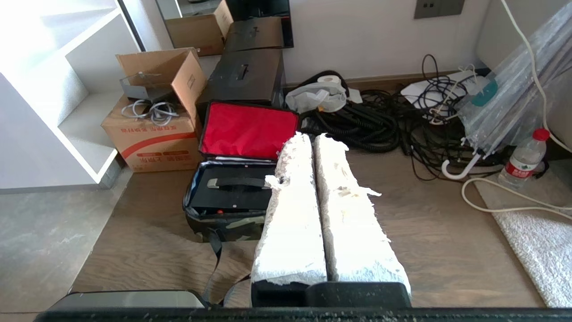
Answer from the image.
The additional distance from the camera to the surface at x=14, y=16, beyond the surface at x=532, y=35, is 32cm.
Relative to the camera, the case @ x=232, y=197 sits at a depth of 78cm.
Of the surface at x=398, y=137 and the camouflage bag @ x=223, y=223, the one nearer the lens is the camouflage bag @ x=223, y=223.
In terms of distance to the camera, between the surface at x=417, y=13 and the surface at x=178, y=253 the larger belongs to the surface at x=417, y=13.
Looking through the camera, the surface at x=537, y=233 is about 77cm away.
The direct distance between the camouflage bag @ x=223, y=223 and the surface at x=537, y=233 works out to 84cm.
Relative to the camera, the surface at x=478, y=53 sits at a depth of 117cm.
